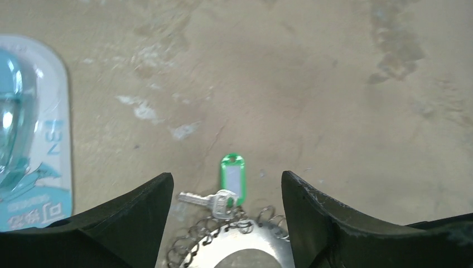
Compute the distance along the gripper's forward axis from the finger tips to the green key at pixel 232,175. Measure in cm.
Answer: Close to 4.0 centimeters.
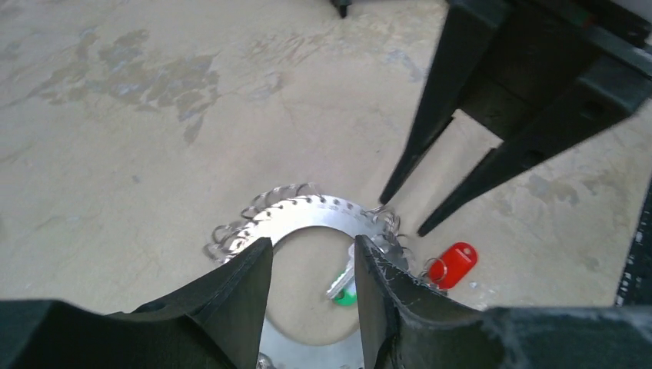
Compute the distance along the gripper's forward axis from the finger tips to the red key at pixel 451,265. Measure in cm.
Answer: Close to 4.8 centimeters.
